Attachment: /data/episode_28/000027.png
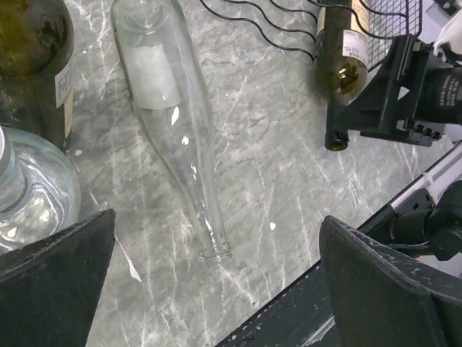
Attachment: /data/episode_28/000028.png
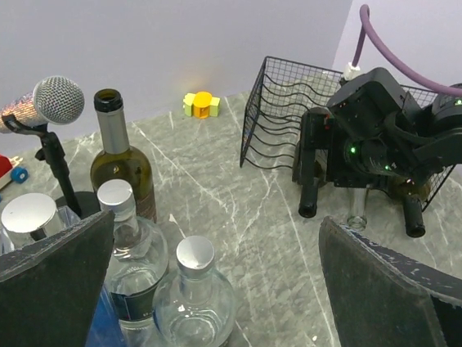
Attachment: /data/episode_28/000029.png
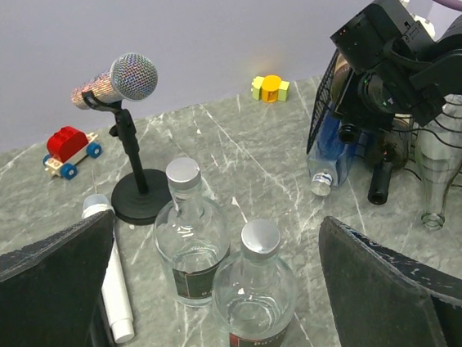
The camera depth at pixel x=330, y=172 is 0.577m.
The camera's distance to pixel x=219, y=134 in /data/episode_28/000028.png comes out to 0.789m.
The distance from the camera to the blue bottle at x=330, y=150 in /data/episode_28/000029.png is 0.592m.
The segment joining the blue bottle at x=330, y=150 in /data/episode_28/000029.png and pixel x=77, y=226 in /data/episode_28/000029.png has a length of 0.523m.
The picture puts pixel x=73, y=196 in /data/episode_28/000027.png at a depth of 0.241m.
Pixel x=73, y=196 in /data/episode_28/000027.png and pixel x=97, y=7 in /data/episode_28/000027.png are 0.293m apart.
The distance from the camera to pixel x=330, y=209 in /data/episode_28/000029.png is 0.606m.
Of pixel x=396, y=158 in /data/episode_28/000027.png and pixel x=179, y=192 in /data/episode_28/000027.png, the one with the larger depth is pixel x=396, y=158 in /data/episode_28/000027.png.
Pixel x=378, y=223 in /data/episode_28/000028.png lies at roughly 0.650m from the camera.
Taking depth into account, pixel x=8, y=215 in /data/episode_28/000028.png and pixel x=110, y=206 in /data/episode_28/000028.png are 0.109m apart.
